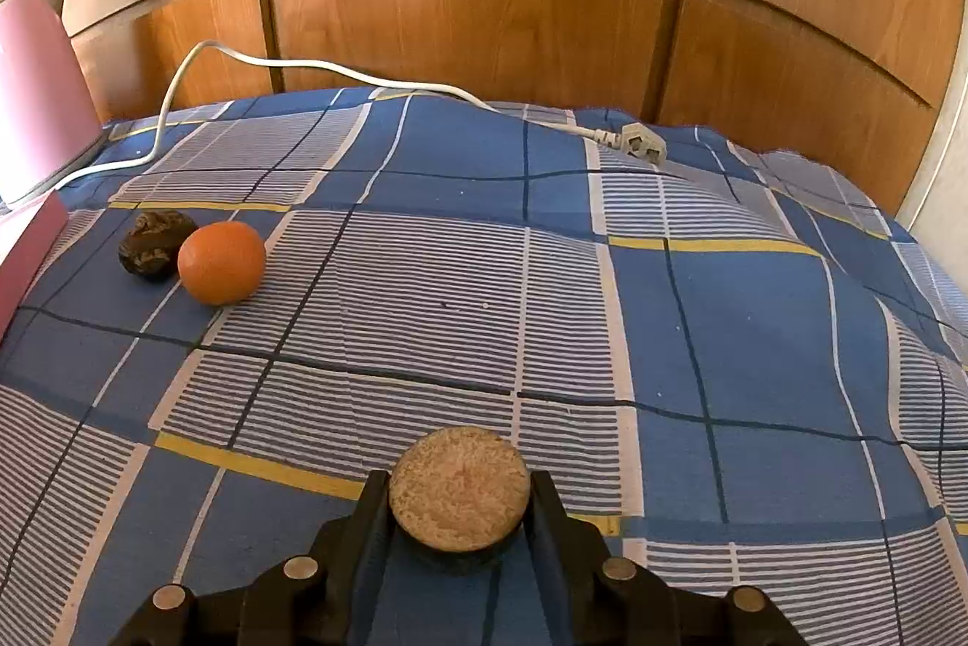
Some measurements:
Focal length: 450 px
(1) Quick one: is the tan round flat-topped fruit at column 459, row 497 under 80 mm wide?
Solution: yes
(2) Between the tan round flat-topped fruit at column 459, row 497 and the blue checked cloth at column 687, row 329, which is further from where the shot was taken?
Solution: the blue checked cloth
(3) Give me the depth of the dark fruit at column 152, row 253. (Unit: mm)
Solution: about 180 mm
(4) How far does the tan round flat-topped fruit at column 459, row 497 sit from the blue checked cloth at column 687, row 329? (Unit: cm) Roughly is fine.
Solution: about 14 cm
